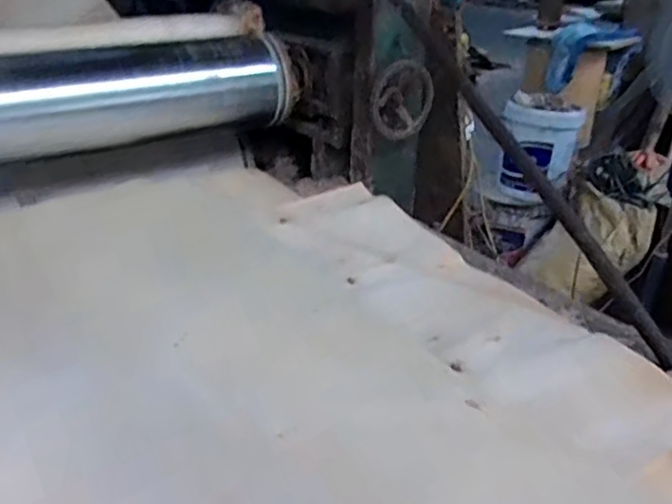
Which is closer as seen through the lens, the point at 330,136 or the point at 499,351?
the point at 499,351

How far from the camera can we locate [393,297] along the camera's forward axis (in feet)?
3.109

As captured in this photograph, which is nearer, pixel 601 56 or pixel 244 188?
pixel 244 188

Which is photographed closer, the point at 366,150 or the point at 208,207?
the point at 208,207

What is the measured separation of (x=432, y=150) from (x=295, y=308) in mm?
939

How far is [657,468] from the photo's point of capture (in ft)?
2.185

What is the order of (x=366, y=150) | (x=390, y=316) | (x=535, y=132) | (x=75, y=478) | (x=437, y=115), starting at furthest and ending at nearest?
(x=535, y=132) > (x=437, y=115) > (x=366, y=150) > (x=390, y=316) > (x=75, y=478)

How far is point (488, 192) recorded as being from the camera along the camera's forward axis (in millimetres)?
2756

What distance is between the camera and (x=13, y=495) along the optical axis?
526 mm

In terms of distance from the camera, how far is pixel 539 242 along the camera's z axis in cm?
264.3

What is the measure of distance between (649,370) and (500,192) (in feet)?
6.329

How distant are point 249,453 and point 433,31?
111.3cm

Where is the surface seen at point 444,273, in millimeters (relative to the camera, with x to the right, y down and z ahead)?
(189, 37, 1062)

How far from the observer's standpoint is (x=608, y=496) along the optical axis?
1.927 ft

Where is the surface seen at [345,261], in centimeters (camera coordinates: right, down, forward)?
(1.7, 1.8, 107.8)

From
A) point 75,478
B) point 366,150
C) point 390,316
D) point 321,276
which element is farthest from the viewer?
point 366,150

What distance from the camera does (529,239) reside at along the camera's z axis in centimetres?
268.5

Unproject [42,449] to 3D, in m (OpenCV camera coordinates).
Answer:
(-0.280, 0.188, 0.583)

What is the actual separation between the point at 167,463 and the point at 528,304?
619 millimetres

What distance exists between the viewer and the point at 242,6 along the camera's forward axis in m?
1.427

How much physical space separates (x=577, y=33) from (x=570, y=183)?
0.601m

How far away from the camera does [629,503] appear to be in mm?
584

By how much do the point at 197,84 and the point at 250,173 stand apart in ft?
0.738
